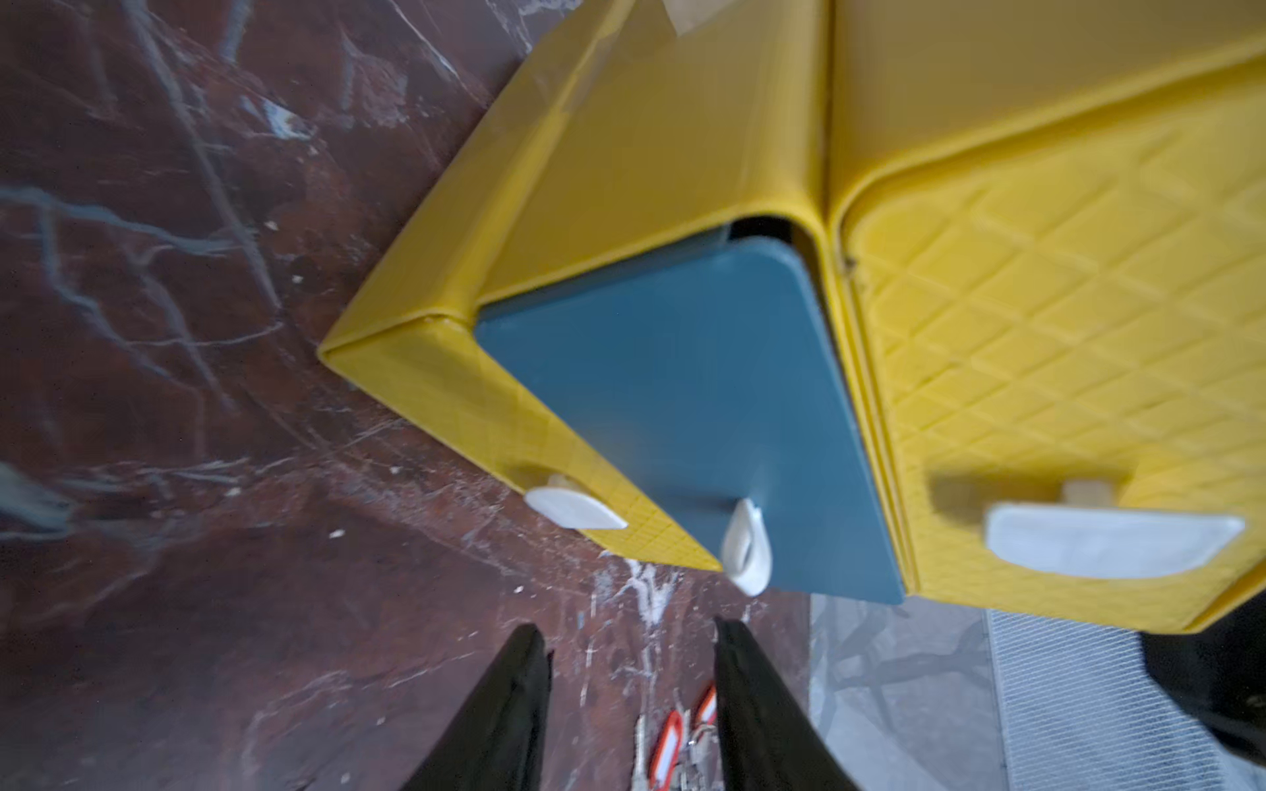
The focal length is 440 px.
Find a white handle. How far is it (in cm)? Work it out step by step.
Position in the image: (745, 548)
Endpoints: (722, 547), (771, 547)
Size in the image = 771 - 722 = 49 px
Physical size ≈ 1.5 cm
Distance from the camera = focal length * physical size / size in the image = 440 * 1.5 / 49 = 13.5 cm
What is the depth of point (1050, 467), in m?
0.09
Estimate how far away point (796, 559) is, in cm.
17.0
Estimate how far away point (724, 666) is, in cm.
8.5
